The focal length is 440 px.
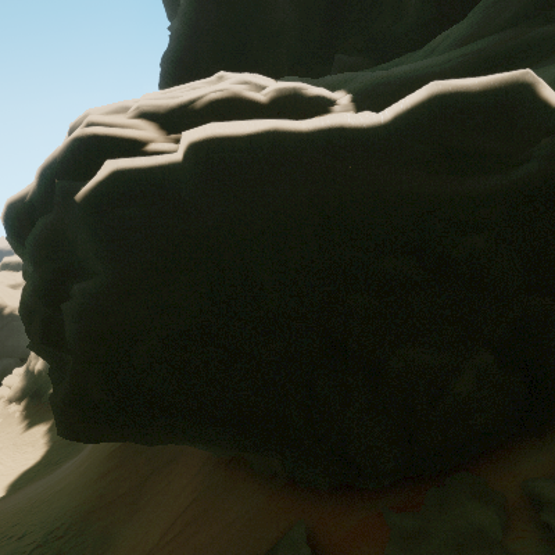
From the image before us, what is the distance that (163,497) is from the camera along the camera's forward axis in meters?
13.8

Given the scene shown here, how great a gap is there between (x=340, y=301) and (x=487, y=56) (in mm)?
6649

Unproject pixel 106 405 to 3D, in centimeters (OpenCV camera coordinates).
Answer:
(-315, 235, 922)

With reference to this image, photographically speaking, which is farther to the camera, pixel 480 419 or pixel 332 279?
pixel 480 419

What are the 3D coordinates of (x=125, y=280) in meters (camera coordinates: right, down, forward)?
(-2.49, 0.00, 7.93)

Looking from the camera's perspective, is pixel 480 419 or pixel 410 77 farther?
pixel 410 77

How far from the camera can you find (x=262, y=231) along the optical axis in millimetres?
7211

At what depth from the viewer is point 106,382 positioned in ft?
29.2

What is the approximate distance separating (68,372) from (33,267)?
2177 mm

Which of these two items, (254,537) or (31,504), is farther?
(31,504)

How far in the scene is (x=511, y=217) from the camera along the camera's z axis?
684 centimetres

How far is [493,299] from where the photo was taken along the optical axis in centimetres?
766

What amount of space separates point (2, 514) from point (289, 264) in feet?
59.8

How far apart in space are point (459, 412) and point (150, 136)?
8055 millimetres

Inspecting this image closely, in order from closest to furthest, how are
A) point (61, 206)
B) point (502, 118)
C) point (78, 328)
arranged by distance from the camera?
point (502, 118), point (78, 328), point (61, 206)

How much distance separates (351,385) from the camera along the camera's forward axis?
26.9 feet

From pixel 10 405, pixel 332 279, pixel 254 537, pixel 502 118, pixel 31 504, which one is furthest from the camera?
pixel 10 405

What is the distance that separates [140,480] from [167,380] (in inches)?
338

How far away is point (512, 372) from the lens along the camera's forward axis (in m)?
8.62

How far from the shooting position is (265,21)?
24.4 meters

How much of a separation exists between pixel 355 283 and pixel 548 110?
12.4 ft

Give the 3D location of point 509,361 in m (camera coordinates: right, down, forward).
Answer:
(4.78, 1.70, 8.75)

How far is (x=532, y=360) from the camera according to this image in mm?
8647
